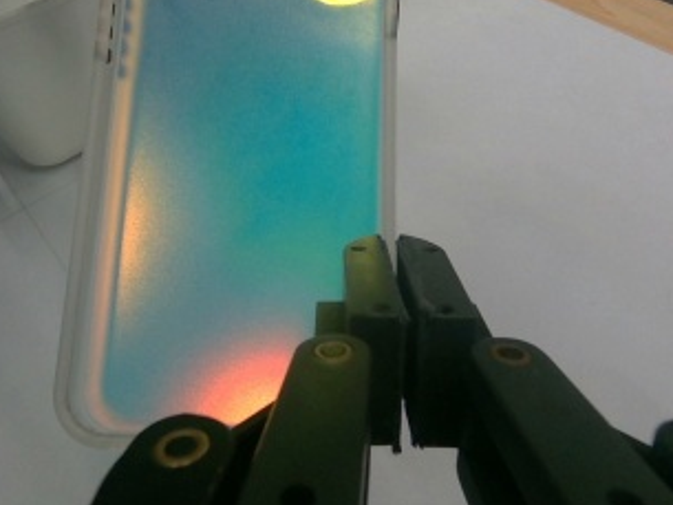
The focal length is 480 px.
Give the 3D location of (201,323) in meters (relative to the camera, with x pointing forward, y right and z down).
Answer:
(0.106, -0.029, 0.016)

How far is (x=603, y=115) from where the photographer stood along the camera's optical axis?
0.987 feet

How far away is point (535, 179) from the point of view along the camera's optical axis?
0.904 ft

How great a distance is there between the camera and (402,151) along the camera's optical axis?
0.294m

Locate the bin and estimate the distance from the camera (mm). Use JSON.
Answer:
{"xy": [1, 78], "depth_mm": 246}

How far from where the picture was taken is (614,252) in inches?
9.69

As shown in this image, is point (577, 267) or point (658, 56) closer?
point (577, 267)

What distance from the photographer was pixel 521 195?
27.0cm

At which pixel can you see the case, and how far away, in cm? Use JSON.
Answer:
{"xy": [243, 188], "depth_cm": 11.7}

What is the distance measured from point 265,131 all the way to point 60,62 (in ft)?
0.669

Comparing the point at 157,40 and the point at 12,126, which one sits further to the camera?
the point at 12,126

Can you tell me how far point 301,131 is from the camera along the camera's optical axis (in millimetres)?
122

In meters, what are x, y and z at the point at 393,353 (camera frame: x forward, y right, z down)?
(0.072, 0.009, 0.015)

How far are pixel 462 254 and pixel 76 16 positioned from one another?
236 millimetres

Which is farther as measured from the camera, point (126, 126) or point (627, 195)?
point (627, 195)

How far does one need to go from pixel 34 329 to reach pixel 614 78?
0.382 metres

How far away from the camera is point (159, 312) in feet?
0.352

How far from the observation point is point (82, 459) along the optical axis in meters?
0.207

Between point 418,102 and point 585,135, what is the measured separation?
0.107 metres
